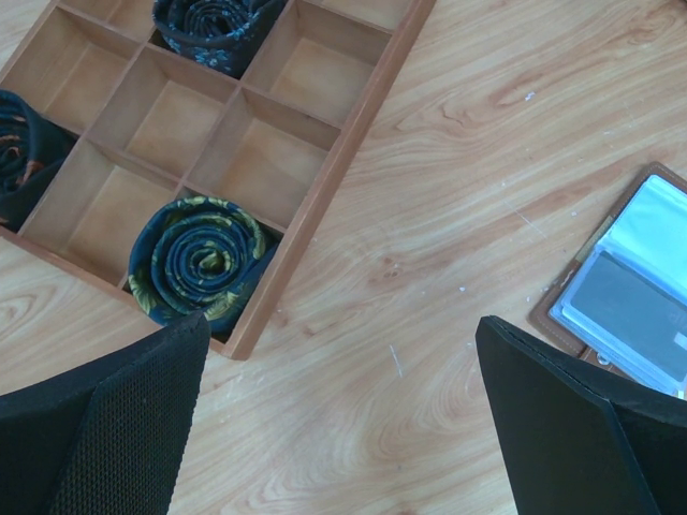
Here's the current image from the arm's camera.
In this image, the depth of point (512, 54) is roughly 0.383 m.
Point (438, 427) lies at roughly 0.317 m from the camera.
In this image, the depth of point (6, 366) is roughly 0.341 m.
